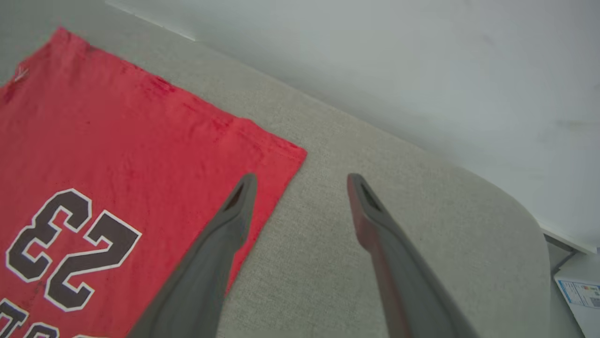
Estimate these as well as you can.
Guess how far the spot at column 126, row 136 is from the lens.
9.2 in

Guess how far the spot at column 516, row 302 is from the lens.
9.9 in

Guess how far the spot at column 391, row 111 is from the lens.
18.4 in

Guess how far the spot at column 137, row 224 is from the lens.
8.2 in

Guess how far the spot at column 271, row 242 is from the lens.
8.7 in

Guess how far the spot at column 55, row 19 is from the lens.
11.1 in

